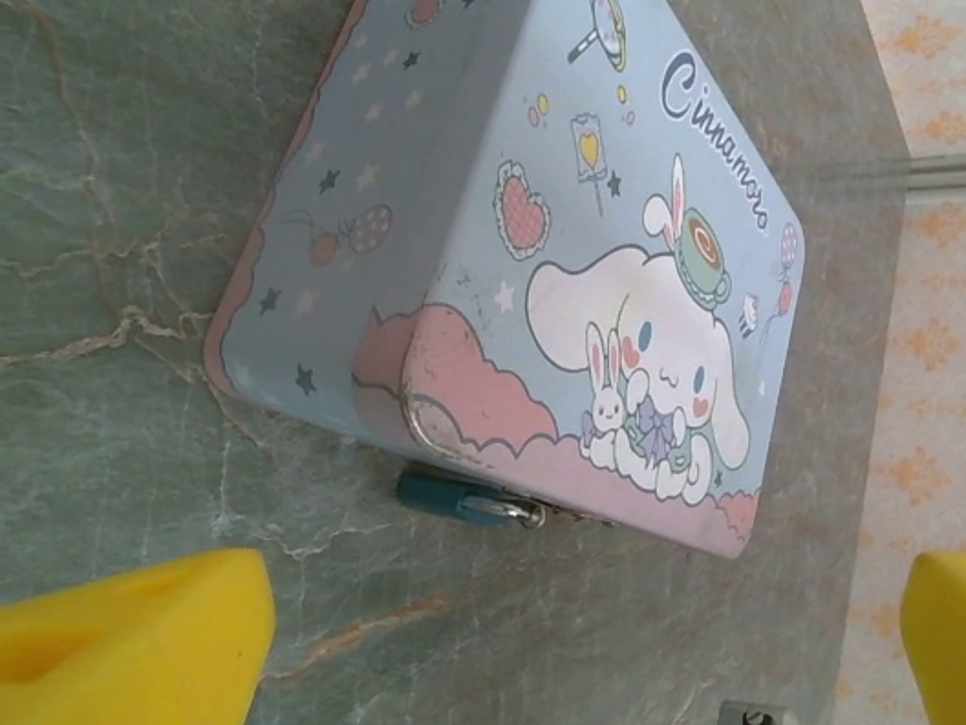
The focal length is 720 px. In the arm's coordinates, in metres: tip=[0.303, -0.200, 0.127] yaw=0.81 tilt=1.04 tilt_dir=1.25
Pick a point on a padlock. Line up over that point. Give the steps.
Padlock: at (465, 498)
Where the gripper would land: (150, 457)
Offset right in the image ≈ 0.072 m
Offset up in the image ≈ -0.024 m
Image right, in the arm's axes = (cos(yaw), sin(yaw)) = (cos(0.81), sin(0.81)) = (0.689, 0.724)
Image up, in the arm's axes = (-sin(yaw), cos(yaw)) = (-0.724, 0.689)
Move = offset right · image right + offset up · image up = 0.072 · (0.689, 0.724) + (-0.024) · (-0.724, 0.689) = (0.067, 0.036) m
Target = tip + move = (0.303, -0.200) + (0.067, 0.036) = (0.370, -0.164) m
Distance to move = √(0.067² + 0.036²) = 0.076 m
Already lined up (within 0.02 m)? 0.076 ≥ 0.02, so no
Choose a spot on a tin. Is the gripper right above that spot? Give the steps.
Tin: at (549, 207)
Where the gripper would land: (150, 457)
Offset right in the image ≈ 0.049 m
Offset up in the image ≈ 0.053 m
Image right, in the arm's axes = (cos(yaw), sin(yaw)) = (cos(0.81), sin(0.81)) = (0.689, 0.724)
Image up, in the arm's axes = (-sin(yaw), cos(yaw)) = (-0.724, 0.689)
Move = offset right · image right + offset up · image up = 0.049 · (0.689, 0.724) + 0.053 · (-0.724, 0.689) = (-0.005, 0.072) m
Target = tip + move = (0.303, -0.200) + (-0.005, 0.072) = (0.298, -0.128) m
Distance to move = √((-0.005)² + 0.072²) = 0.072 m
Lined up (within 0.02 m)? 0.072 ≥ 0.02, so no
